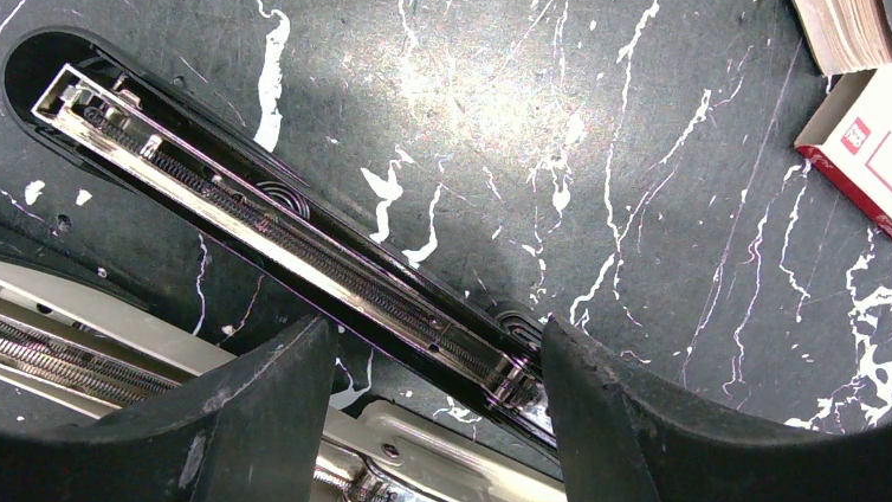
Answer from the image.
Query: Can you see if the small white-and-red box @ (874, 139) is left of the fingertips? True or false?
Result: false
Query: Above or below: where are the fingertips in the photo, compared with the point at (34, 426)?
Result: above
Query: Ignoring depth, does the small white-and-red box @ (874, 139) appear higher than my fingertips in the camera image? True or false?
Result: true
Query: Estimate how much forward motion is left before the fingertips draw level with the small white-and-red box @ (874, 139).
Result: roughly 5.9 centimetres
